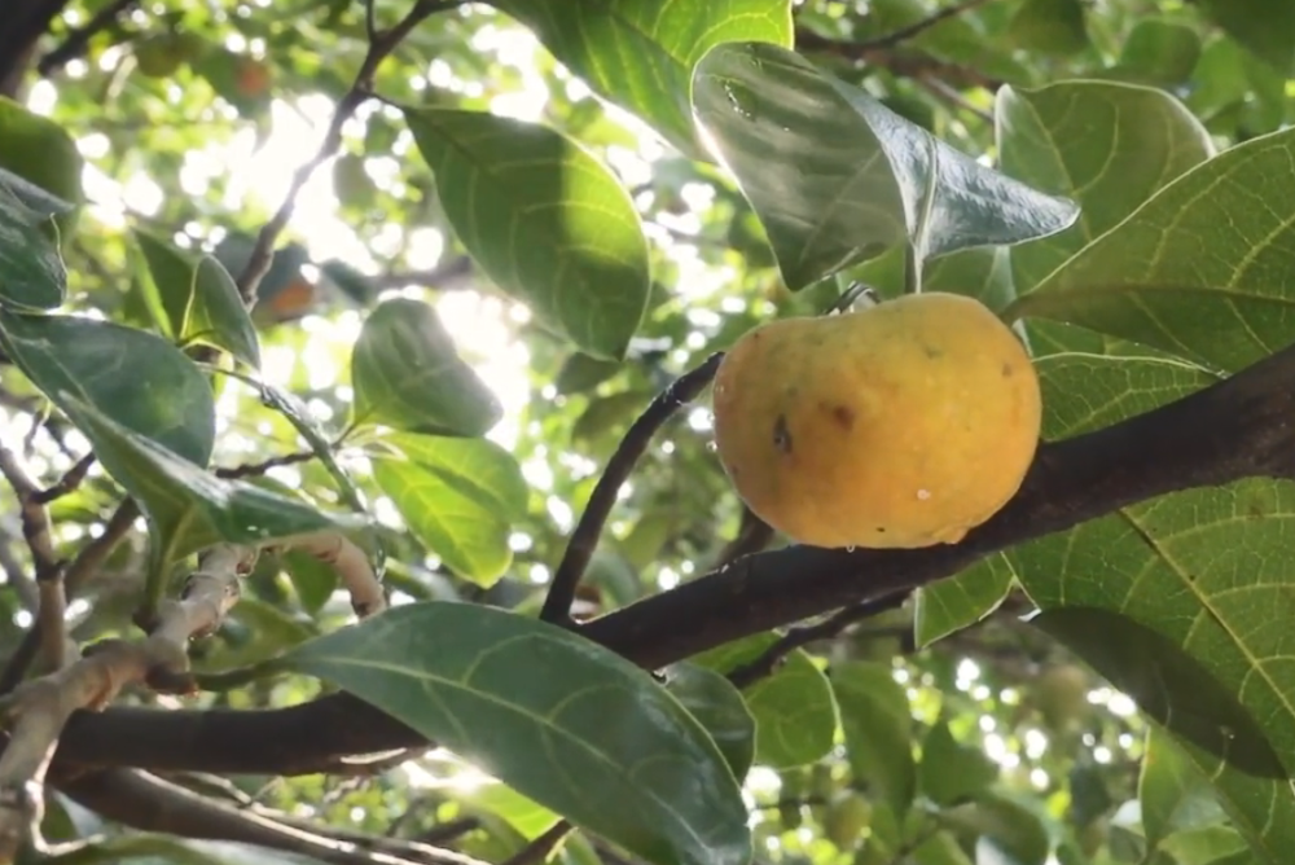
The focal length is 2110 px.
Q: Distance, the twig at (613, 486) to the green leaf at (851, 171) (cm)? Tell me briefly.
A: Estimated: 10.1 cm.
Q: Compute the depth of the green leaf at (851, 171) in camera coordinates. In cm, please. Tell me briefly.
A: Close to 48.8 cm.
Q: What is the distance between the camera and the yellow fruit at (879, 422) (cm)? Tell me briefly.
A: About 45.1 cm.
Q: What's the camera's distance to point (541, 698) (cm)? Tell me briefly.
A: 47.3 cm.
